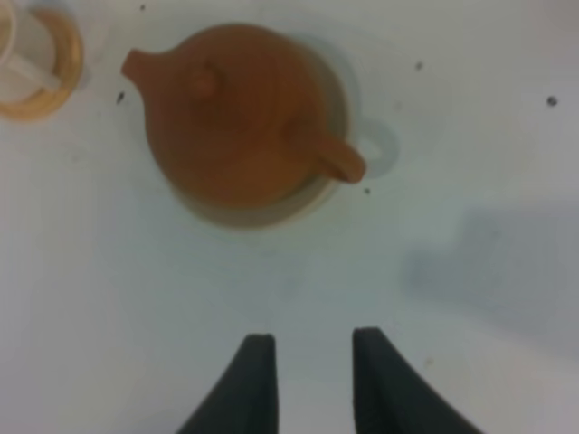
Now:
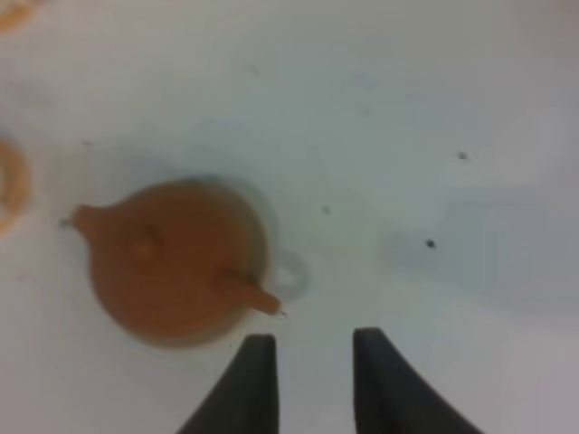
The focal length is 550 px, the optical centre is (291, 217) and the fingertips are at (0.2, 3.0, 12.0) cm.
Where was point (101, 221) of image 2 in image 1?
[155, 68]
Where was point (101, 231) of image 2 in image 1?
[155, 79]
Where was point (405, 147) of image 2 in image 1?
out of view
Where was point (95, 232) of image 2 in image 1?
[148, 82]
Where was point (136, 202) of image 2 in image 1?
[194, 46]
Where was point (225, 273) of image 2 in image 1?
[298, 123]
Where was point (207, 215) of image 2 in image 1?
[277, 58]
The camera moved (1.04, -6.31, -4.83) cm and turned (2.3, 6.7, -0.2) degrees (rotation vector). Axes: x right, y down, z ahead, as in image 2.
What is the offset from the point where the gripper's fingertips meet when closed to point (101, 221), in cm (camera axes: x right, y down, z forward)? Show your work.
Match in image 1: (155, 68)
Lens distortion: small
Corrected for the turn = (155, 68) rotated by (-2.3, -6.7, 0.2) degrees = (87, 86)
Parallax in y = 86 - 221 = -135 px
Pixels from centre = 86 - 217 = -131 px
Depth = (focal length * move down - pixels from centre * move ahead) / parallax = (550 * (-6.31) - (-131) * (-4.83)) / (-135) = (-3470.5 - 632.73) / (-135) = -4103.23 / (-135) = 30.4 cm
Right of the camera = (x - centre x) * depth / focal length = (101 - 291) * 30.4 / 550 = -10.5 cm
Down from the camera = (y - centre y) * depth / focal length = (221 - 217) * 30.4 / 550 = 0.2 cm
Offset = (right, down, depth) - fingertips = (-10.5, 0.2, 30.4) - (0.2, 3.0, 12.0) = (-10.7, -2.8, 18.4) cm
Would the fingertips close on that exact spot? no
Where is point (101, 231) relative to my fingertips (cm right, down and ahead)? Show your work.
Match in image 1: (155, 79)
Lens distortion: small
Corrected for the turn = (155, 79) rotated by (-2.3, -6.7, 0.2) degrees = (87, 97)
Parallax in y = 97 - 231 = -134 px
Pixels from centre = 97 - 217 = -120 px
Depth = (focal length * move down - pixels from centre * move ahead) / parallax = (550 * (-6.31) - (-120) * (-4.83)) / (-134) = (-3470.5 - 579.6) / (-134) = -4050.1 / (-134) = 30.2 cm
Right of the camera = (x - centre x) * depth / focal length = (101 - 291) * 30.2 / 550 = -10.4 cm
Down from the camera = (y - centre y) * depth / focal length = (231 - 217) * 30.2 / 550 = 0.8 cm
Offset = (right, down, depth) - fingertips = (-10.4, 0.8, 30.2) - (0.2, 3.0, 12.0) = (-10.6, -2.2, 18.2) cm
Would the fingertips close on that exact spot? no
